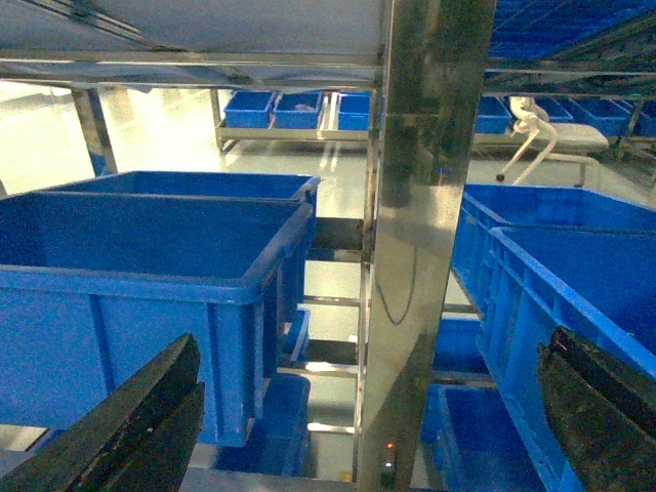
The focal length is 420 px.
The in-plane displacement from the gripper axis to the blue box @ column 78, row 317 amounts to 22.3 centimeters to the left and 15.2 centimeters down.
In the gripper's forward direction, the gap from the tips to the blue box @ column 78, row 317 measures 20.0 centimeters.
